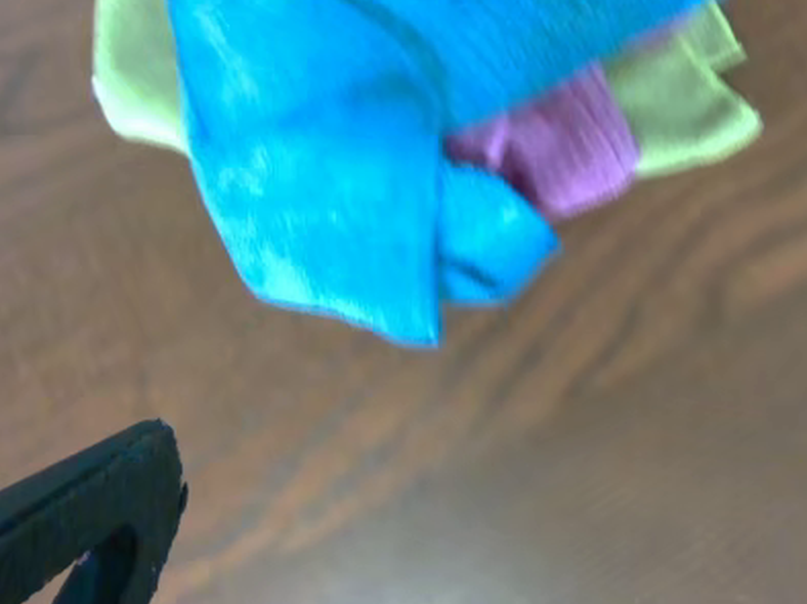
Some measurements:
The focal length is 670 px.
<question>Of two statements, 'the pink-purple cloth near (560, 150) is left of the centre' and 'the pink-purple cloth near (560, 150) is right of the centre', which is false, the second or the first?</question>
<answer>The first.</answer>
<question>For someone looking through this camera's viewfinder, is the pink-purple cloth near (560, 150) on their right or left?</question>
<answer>Right.</answer>
